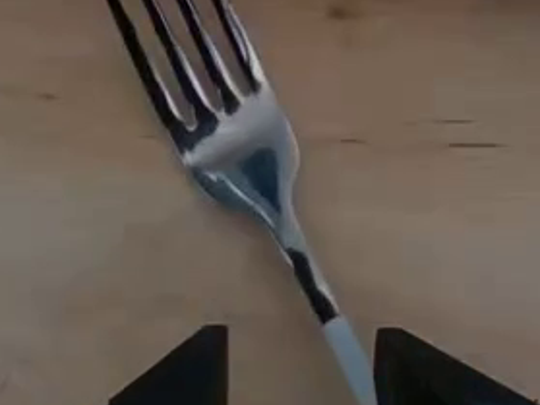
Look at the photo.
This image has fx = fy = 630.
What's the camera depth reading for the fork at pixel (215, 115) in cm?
It's 11.9 centimetres away.
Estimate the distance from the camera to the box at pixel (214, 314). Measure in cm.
The camera can't see the box from here.
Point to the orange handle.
I can't see the orange handle here.
